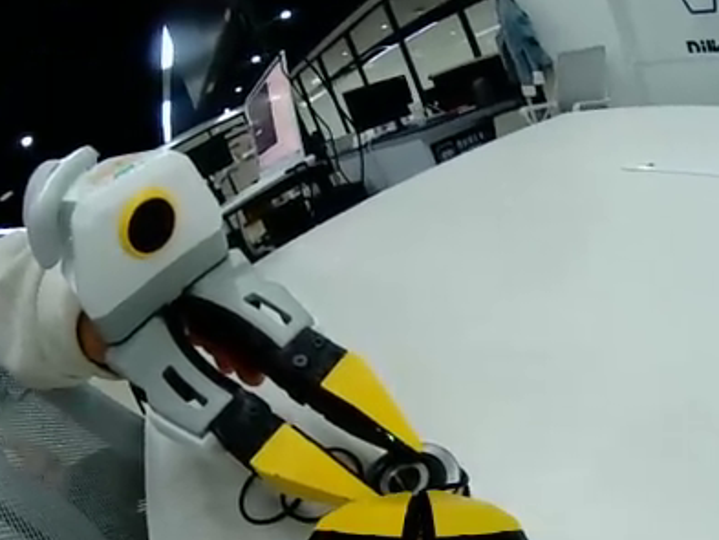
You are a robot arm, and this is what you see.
Measured from the camera, pixel x=319, y=425 is 8.1 inches away.
Comparing how far pixel x=366, y=189 and pixel x=289, y=302 are from the camera, the farther is pixel x=366, y=189.
Pixel x=705, y=85 has a depth from the camera of 25.1 inches.
When pixel x=344, y=295 and pixel x=432, y=107 are compared by distance to the camera, the closer is pixel x=344, y=295.
Measured from the camera, pixel x=211, y=151 is 142.0 inches away.
